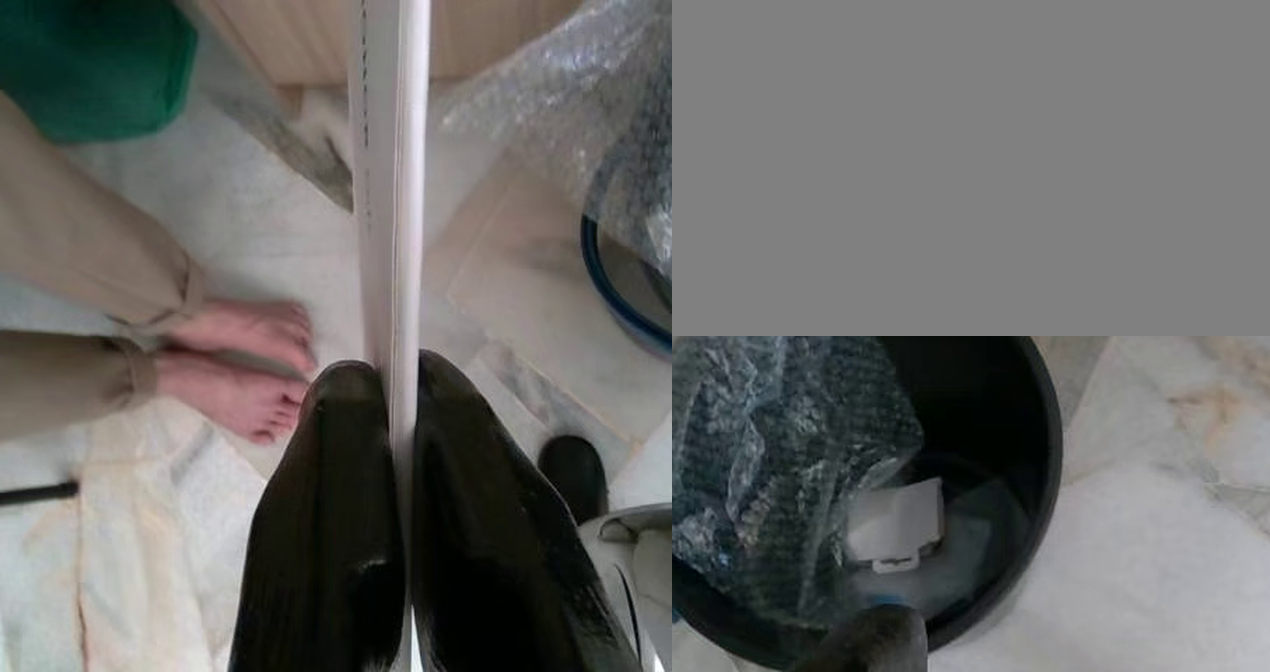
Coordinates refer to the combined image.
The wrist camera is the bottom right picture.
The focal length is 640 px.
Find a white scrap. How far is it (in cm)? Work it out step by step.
Position in the image: (896, 522)
Edges: (889, 488), (903, 570)
Apparent size = sqrt((903 - 889)^2 + (570 - 488)^2) = 83 px
True size: about 8.3 cm
Depth = focal length * true size / apparent size = 640 * 8.3 / 83 = 64.0 cm
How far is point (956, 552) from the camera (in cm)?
64.1
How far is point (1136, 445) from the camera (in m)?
0.665
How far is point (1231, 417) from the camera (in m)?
0.663
